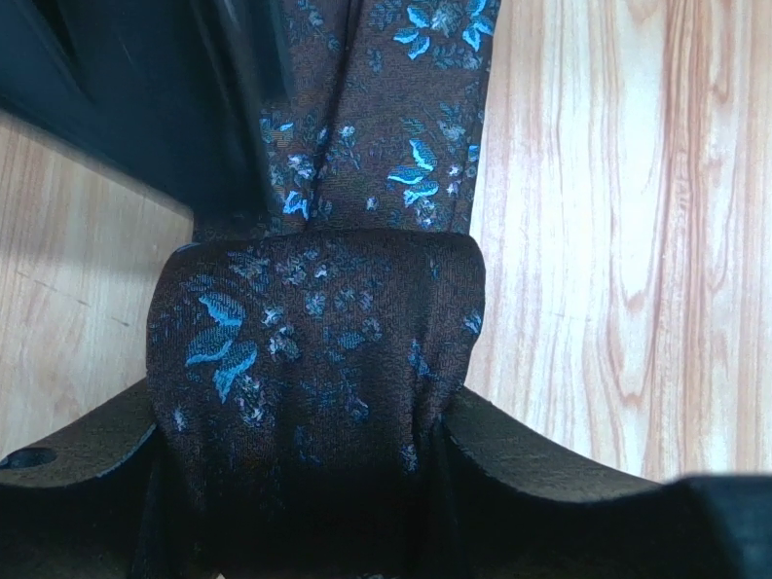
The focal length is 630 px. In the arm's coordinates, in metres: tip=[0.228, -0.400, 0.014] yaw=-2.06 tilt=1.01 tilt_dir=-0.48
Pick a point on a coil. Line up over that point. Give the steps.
Coil: at (312, 375)
Going straight down, the gripper lands at: (303, 343)
Error right in the image ≈ 0.003 m
Error up in the image ≈ -0.005 m
Image right, in the arm's axes = (cos(yaw), sin(yaw)) = (cos(-2.06), sin(-2.06)) = (-0.470, -0.883)
Image up, in the arm's axes = (-sin(yaw), cos(yaw)) = (0.883, -0.470)
Move = error right * image right + error up * image up = 0.003 * (-0.470, -0.883) + (-0.005) * (0.883, -0.470) = (-0.006, 0.000) m
New position = tip + move = (0.228, -0.400) + (-0.006, 0.000) = (0.222, -0.400) m
Distance to move = sqrt((-0.006)^2 + 0.000^2) = 0.006 m
Lined up to begin with (within 0.02 m)? 0.006 < 0.02, so yes
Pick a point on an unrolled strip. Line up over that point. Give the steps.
Unrolled strip: at (407, 53)
Going straight down, the gripper lands at: (303, 343)
Error right in the image ≈ 0.024 m
Error up in the image ≈ 0.066 m
Image right, in the arm's axes = (cos(yaw), sin(yaw)) = (cos(-2.06), sin(-2.06)) = (-0.470, -0.883)
Image up, in the arm's axes = (-sin(yaw), cos(yaw)) = (0.883, -0.470)
Move = error right * image right + error up * image up = 0.024 * (-0.470, -0.883) + 0.066 * (0.883, -0.470) = (0.047, -0.052) m
New position = tip + move = (0.228, -0.400) + (0.047, -0.052) = (0.275, -0.452) m
Distance to move = sqrt(0.047^2 + (-0.052)^2) = 0.070 m
Lined up to begin with (within 0.02 m)? 0.070 >= 0.02, so no
